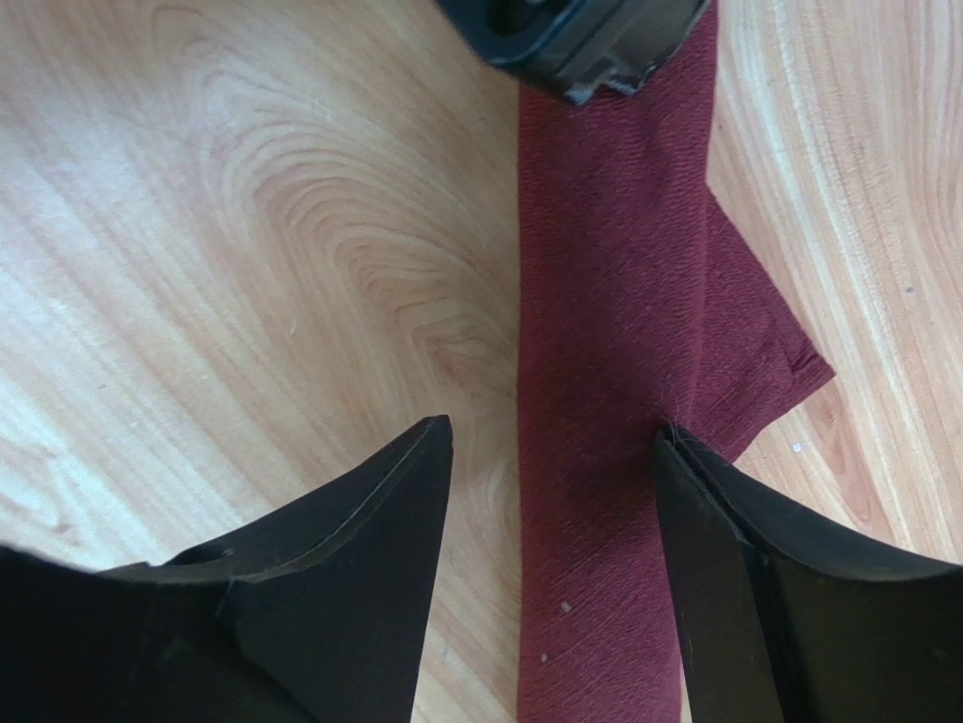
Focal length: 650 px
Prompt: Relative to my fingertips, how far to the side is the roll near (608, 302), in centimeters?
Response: 1.3cm right.

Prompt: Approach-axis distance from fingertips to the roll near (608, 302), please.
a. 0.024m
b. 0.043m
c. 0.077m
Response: a

